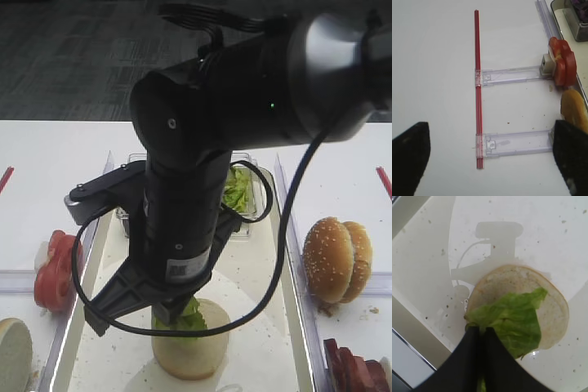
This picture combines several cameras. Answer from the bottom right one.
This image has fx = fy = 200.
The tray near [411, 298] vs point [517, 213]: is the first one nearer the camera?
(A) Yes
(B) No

B

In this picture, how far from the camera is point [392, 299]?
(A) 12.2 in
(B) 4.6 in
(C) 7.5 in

C

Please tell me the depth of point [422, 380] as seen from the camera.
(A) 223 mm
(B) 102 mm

A

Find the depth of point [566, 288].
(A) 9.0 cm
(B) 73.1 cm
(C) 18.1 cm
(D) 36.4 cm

C

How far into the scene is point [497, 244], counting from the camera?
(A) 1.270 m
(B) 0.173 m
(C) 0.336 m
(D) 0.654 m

B

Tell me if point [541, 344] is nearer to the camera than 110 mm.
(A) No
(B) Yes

A

